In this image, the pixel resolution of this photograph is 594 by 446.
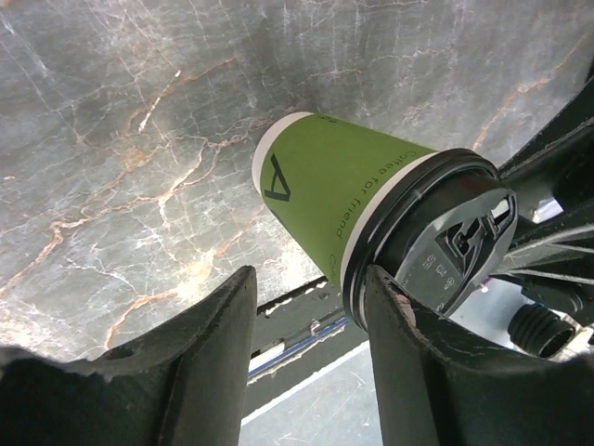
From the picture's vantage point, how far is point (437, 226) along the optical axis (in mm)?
139

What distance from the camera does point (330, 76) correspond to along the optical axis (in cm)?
23.1

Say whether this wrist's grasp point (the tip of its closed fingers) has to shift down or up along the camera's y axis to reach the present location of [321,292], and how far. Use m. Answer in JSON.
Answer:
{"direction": "down", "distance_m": 0.038}

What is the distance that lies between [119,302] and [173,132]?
0.10 m

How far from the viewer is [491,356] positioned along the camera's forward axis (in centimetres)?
6.8

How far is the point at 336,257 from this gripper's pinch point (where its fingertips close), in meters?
0.01

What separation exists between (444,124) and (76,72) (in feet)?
0.85

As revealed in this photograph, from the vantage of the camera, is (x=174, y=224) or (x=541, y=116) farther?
(x=541, y=116)

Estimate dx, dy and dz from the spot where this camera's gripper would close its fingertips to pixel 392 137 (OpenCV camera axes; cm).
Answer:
(3.8, -5.7, 3.0)

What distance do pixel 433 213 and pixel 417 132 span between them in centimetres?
18.3

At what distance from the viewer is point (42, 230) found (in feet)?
0.60

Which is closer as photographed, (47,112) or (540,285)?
(47,112)

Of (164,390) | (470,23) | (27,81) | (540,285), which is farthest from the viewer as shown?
(540,285)

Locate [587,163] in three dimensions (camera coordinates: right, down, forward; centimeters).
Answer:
(15.6, -3.2, 20.7)

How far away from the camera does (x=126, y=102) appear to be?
177mm

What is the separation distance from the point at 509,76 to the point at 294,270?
249 millimetres

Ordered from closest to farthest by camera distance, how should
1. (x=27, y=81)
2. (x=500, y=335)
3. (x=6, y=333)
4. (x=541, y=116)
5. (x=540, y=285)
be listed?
(x=27, y=81) < (x=6, y=333) < (x=540, y=285) < (x=541, y=116) < (x=500, y=335)

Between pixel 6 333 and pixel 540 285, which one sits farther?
pixel 540 285

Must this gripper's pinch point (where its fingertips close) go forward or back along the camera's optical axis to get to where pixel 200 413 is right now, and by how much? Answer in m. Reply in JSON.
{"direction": "back", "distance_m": 0.074}

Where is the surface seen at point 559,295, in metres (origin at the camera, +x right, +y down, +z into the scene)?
(0.247, 0.068, 0.364)

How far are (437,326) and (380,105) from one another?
0.21 m

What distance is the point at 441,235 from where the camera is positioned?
5.68 inches

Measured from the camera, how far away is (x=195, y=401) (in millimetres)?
73

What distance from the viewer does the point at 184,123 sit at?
196mm

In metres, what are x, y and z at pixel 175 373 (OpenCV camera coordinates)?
(-0.019, 0.024, 0.064)

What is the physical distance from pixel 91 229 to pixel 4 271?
3.9cm

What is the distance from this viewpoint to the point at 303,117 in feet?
0.72
